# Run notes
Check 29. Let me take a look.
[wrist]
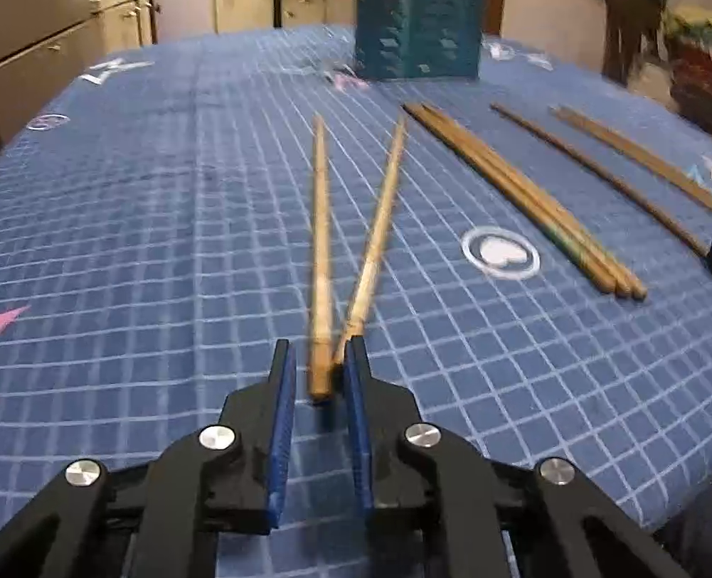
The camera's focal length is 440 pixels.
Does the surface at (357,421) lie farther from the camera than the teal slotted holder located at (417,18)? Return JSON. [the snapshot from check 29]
{"estimate": false}
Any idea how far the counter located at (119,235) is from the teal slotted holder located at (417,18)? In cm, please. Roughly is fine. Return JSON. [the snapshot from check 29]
{"estimate_cm": 33}
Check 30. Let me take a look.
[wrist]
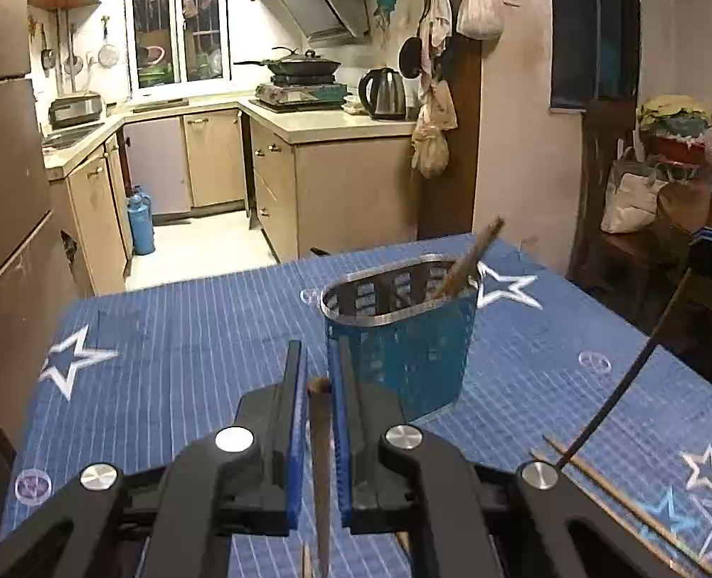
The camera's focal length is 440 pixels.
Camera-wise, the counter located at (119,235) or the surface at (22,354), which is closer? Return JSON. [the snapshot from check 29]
{"estimate": "surface at (22,354)"}
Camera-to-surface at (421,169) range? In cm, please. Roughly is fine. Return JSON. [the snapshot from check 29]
{"estimate_cm": 25}
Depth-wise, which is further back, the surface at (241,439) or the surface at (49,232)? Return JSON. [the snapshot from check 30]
{"estimate": "surface at (49,232)"}
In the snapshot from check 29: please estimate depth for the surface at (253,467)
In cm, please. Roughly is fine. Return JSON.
{"estimate_cm": 8}
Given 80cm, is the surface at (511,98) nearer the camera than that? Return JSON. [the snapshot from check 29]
{"estimate": true}
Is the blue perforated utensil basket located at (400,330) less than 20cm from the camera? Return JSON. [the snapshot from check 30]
{"estimate": false}
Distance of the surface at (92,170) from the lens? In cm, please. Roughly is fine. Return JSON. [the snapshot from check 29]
{"estimate_cm": 24}
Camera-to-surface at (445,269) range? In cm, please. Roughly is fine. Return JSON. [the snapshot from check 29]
{"estimate_cm": 18}
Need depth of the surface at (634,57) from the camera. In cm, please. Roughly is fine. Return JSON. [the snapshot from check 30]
{"estimate_cm": 165}
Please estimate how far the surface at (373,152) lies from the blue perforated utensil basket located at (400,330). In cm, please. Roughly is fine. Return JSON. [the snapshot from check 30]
{"estimate_cm": 133}
